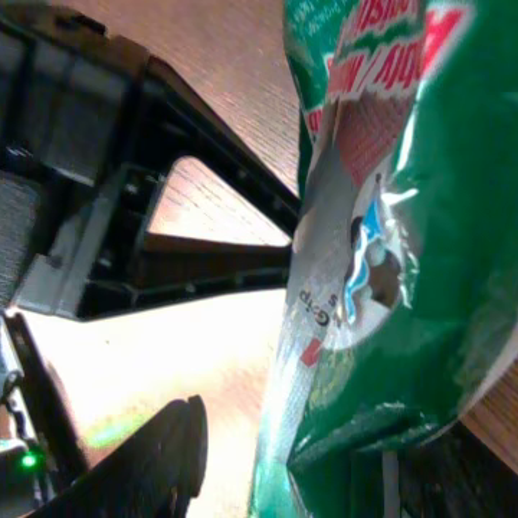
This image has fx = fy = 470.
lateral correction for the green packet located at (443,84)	1.7 cm right
